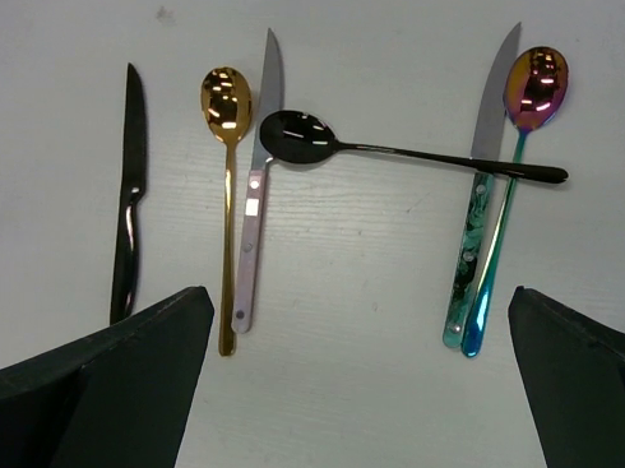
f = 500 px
Question: If the teal-handled knife @ 490,125 is dragged toward the black spoon @ 297,138, which side of the teal-handled knife @ 490,125 trails, left or right?
Answer: Right.

Question: Setting something down next to the black knife @ 133,185 but not between the black knife @ 133,185 and the black spoon @ 297,138, which side of the black knife @ 133,185 should it go, right or left?
Answer: Left.

Question: If this photo were mirrored by mistake, on which side of the teal-handled knife @ 490,125 would the black knife @ 133,185 appear, right or left?
Answer: Right.

